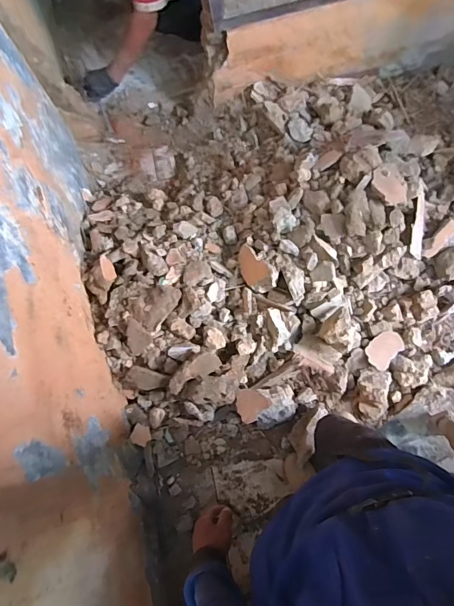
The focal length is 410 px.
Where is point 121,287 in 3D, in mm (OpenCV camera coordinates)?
(-342, -35, 1372)

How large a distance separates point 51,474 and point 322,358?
0.933 m

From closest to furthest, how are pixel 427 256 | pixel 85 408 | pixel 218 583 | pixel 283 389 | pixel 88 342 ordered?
pixel 218 583 → pixel 85 408 → pixel 88 342 → pixel 283 389 → pixel 427 256

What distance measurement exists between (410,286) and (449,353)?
11.06 inches

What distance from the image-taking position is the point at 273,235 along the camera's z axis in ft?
4.682

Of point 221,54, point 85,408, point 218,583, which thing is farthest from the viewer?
point 221,54

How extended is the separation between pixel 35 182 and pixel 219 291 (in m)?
0.618

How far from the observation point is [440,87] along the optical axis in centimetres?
185.9

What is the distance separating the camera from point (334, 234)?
4.594 ft

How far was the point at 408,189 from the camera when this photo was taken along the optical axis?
1404mm

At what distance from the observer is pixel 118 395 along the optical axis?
4.421 ft

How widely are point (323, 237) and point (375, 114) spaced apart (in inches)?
27.18

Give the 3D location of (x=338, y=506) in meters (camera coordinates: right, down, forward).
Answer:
(0.130, 0.238, 0.433)

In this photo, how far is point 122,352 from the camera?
1.346m

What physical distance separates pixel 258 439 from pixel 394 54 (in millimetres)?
1627

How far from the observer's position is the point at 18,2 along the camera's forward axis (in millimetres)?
1766

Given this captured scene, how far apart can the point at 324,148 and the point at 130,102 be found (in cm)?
95.4

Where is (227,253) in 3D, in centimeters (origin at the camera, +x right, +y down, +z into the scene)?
(0.5, -15.8, 150.1)

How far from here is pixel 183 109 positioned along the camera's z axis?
6.217 feet

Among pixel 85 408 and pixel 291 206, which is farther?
pixel 291 206

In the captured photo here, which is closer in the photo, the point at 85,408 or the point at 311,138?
the point at 85,408

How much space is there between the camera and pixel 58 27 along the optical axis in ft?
7.176
